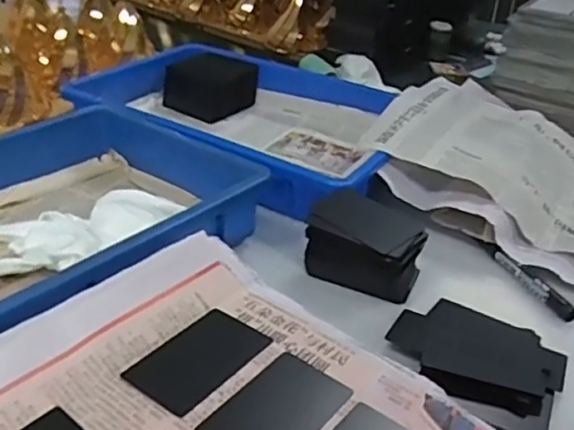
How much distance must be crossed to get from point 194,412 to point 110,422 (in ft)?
0.152

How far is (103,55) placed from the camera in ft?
2.971

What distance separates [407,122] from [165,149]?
250 millimetres

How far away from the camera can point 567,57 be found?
2.532ft

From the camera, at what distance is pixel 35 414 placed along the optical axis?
350 millimetres

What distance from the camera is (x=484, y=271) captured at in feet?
1.839

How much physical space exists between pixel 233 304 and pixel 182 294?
0.036 metres

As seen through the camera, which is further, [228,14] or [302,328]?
[228,14]

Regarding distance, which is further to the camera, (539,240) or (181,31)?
(181,31)

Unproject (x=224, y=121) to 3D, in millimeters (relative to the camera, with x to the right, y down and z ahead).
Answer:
(-80, -120, 813)

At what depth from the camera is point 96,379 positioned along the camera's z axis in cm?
37.4

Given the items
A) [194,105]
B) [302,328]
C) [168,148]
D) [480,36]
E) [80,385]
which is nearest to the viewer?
[80,385]

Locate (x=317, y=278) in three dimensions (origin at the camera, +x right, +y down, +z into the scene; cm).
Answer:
(2.6, 5.4, 53.6)

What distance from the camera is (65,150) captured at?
2.134 feet

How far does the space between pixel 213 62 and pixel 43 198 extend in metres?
0.302

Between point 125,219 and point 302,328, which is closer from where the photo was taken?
point 302,328

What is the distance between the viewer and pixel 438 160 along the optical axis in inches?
23.31

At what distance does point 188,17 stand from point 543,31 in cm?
64.1

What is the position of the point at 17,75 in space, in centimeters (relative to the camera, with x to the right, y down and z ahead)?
(-31.0, -16.1, 73.8)

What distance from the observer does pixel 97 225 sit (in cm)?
52.6

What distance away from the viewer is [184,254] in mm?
463

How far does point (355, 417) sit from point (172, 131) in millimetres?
353

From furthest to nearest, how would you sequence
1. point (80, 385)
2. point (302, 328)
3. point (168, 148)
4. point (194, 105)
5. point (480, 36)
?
point (480, 36), point (194, 105), point (168, 148), point (302, 328), point (80, 385)
